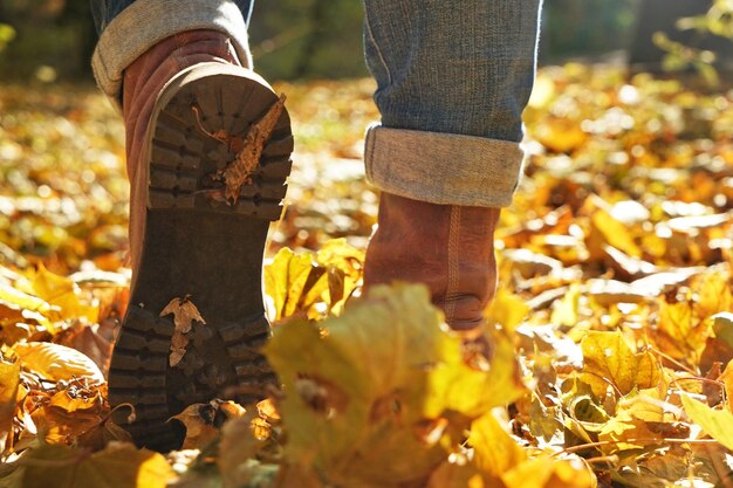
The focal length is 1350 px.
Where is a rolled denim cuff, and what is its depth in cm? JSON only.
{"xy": [443, 166], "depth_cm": 103.1}
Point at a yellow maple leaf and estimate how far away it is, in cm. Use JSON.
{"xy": [616, 364], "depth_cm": 98.2}
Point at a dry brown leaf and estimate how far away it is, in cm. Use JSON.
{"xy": [182, 325], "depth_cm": 94.2}
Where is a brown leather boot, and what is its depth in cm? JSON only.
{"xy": [197, 227], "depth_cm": 94.9}
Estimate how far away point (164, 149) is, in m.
0.925
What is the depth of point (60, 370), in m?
1.019
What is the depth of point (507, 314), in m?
0.721
